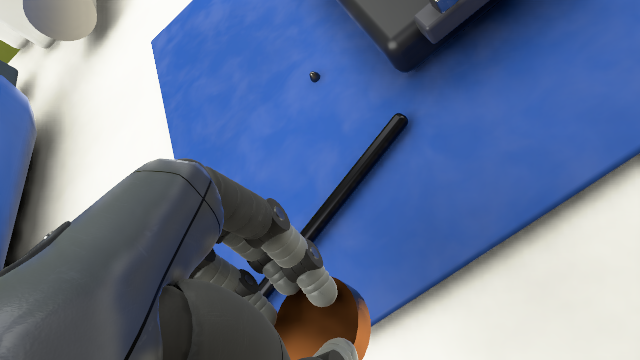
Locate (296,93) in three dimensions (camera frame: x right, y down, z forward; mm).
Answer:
(-23, -85, 421)

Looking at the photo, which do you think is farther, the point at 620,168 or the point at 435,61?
the point at 435,61

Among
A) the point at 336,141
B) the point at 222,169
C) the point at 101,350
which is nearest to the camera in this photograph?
the point at 101,350

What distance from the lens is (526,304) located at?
0.814 feet

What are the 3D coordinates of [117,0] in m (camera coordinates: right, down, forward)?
(-0.407, -0.361, 0.865)

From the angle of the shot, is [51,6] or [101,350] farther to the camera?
[51,6]

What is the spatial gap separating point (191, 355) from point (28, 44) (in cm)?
130.9

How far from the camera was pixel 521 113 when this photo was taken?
11.23 inches

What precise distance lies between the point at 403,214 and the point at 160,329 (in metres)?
0.233

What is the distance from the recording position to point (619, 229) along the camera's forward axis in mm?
238

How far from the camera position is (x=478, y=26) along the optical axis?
33.4 centimetres

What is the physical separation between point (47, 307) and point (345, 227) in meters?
0.262

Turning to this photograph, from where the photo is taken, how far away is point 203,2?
0.619m

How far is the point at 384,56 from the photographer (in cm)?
35.3

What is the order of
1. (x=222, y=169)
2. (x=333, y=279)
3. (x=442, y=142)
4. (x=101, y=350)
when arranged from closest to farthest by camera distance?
(x=101, y=350), (x=333, y=279), (x=442, y=142), (x=222, y=169)

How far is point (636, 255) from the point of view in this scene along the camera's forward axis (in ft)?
0.752

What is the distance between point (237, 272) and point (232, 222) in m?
0.051

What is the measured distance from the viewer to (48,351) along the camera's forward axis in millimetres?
67

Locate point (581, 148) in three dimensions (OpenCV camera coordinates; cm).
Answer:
(15.6, -1.9, 25.6)

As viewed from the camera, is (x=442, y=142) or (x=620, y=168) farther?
(x=442, y=142)

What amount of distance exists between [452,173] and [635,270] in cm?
11.4

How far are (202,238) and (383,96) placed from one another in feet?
0.884

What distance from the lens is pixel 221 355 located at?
0.094 m
